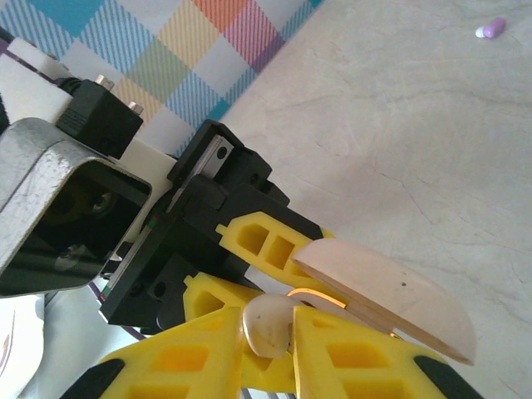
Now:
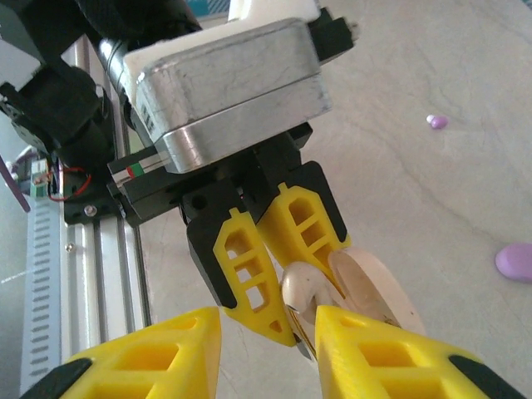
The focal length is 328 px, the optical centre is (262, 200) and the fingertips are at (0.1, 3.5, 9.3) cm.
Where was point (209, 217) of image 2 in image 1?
[171, 297]
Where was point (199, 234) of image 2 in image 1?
[168, 317]
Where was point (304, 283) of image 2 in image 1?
[256, 323]
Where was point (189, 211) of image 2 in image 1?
[154, 302]
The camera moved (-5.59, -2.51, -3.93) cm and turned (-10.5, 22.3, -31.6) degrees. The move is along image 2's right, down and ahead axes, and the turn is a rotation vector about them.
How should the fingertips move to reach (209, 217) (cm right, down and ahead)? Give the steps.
Match in image 1: (171, 297)
Lens distortion: small
Corrected for the turn = (171, 297) rotated by (10.5, -22.3, 31.6) degrees = (-13, 138)
Shift in x = -13 - 209 = -222 px
Pixels from centre = -13 - 262 = -275 px
Depth = (focal length × move right - pixels from centre × move ahead) / shift = (328 × (-5.59) - (-275) × (-3.93)) / (-222) = (-1833.52 - 1080.75) / (-222) = -2914.27 / (-222) = 13.1 cm
Right of the camera = (x - centre x) × depth / focal length = (209 - 262) × 13.1 / 328 = -2.1 cm
Down from the camera = (y - centre y) × depth / focal length = (217 - 200) × 13.1 / 328 = 0.7 cm
From the fingertips = (right, down, depth) - fingertips = (-2.1, 0.7, 13.1) - (0.1, 3.5, 9.3) = (-2.2, -2.8, 3.8) cm
Between the fingers? no
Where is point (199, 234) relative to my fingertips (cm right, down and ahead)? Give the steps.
Match in image 1: (168, 317)
Lens distortion: small
Corrected for the turn = (168, 317) rotated by (10.5, -22.3, 31.6) degrees = (-29, 156)
Shift in x = -29 - 199 = -228 px
Pixels from centre = -29 - 262 = -291 px
Depth = (focal length × move right - pixels from centre × move ahead) / shift = (328 × (-5.59) - (-291) × (-3.93)) / (-228) = (-1833.52 - 1143.63) / (-228) = -2977.15 / (-228) = 13.1 cm
Right of the camera = (x - centre x) × depth / focal length = (199 - 262) × 13.1 / 328 = -2.5 cm
Down from the camera = (y - centre y) × depth / focal length = (234 - 200) × 13.1 / 328 = 1.4 cm
From the fingertips = (right, down, depth) - fingertips = (-2.5, 1.4, 13.1) - (0.1, 3.5, 9.3) = (-2.6, -2.1, 3.8) cm
Between the fingers? no
